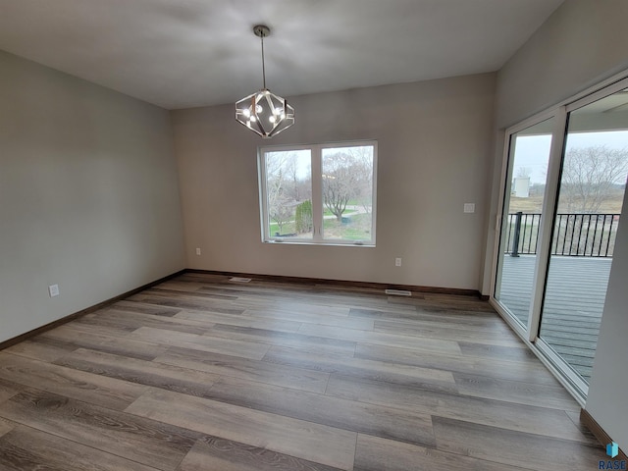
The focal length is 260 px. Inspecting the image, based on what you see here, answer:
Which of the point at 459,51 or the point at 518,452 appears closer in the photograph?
the point at 518,452

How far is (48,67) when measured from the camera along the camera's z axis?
2.57 meters

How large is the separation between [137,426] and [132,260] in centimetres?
259

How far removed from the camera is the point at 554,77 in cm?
189

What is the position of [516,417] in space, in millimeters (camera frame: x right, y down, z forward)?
(1221, 1096, 1553)

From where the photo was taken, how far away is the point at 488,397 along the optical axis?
1.70m

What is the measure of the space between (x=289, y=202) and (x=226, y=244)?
1285 mm

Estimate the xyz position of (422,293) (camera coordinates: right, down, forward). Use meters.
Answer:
(1.43, 0.77, 3.40)

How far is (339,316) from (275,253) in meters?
1.57

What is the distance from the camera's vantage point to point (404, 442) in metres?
1.42

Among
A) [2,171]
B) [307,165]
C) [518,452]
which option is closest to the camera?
[518,452]

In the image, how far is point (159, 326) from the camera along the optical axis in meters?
2.71

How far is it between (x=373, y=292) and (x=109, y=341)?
115 inches

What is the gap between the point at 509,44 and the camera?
2.31m

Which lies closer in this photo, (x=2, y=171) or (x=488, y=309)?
(x=2, y=171)

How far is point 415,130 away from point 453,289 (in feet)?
6.85

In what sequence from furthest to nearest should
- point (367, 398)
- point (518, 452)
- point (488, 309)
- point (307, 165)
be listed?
point (307, 165)
point (488, 309)
point (367, 398)
point (518, 452)

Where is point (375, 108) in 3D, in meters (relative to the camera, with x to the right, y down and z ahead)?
(0.77, -1.60, 3.25)

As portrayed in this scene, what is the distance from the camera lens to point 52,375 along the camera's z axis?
1.99 m

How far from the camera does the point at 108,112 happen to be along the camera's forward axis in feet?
10.3

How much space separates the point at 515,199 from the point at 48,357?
4651 millimetres

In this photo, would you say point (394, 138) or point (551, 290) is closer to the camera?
point (551, 290)

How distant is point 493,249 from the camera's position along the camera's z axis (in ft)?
9.99
